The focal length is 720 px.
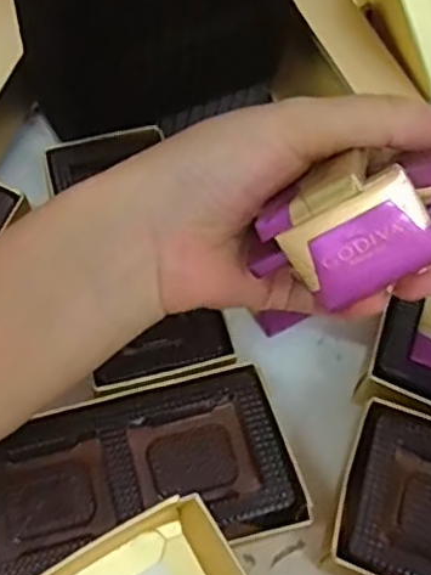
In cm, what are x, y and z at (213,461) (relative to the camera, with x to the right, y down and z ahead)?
(-0.1, 6.0, 26.1)

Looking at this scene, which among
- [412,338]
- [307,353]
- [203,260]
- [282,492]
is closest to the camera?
[203,260]

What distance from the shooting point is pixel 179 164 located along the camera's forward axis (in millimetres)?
212

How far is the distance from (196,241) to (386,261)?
0.056 m

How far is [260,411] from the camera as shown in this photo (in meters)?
0.266

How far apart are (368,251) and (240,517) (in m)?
0.100

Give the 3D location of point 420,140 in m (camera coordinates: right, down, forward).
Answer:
(0.061, -0.044, 0.214)

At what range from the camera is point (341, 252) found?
0.208m

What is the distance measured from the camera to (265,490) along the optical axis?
25.3cm

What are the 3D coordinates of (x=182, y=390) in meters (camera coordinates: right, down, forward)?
(-0.012, 0.037, 0.267)

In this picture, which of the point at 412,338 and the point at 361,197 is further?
the point at 412,338

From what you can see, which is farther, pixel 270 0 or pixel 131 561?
pixel 270 0

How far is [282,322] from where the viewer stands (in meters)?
0.314

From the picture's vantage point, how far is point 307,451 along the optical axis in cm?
29.5

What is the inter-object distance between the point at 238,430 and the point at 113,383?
1.88 inches

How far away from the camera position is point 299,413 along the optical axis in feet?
0.997

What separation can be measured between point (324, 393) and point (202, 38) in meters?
0.157

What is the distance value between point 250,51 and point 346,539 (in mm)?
203

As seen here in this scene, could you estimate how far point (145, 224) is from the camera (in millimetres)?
213

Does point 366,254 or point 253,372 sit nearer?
point 366,254

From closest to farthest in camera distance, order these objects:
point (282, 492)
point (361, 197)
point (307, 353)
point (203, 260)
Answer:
point (361, 197) → point (203, 260) → point (282, 492) → point (307, 353)

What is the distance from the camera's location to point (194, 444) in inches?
10.37

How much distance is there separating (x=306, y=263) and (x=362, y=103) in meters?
0.051
